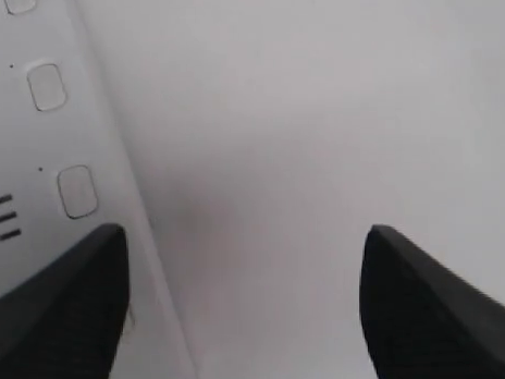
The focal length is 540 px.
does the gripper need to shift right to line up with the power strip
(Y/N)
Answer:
N
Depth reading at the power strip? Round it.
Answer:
19 cm from the camera.
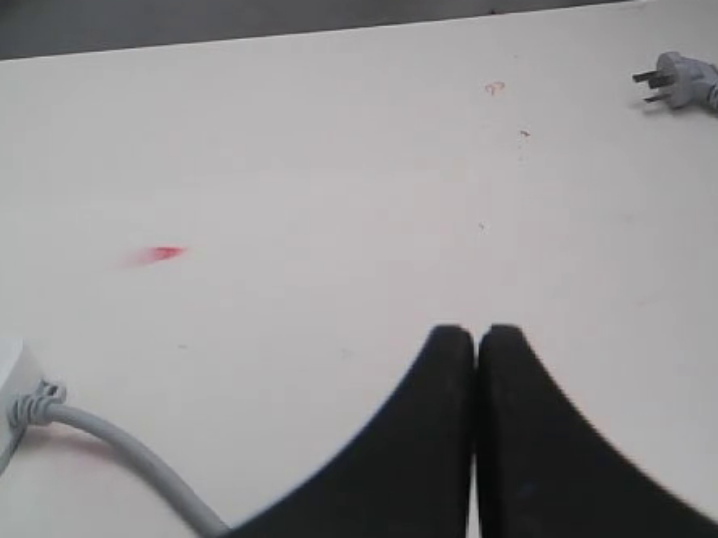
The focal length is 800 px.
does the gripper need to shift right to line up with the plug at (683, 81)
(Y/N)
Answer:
Y
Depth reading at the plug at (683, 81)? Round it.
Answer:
51 cm from the camera.
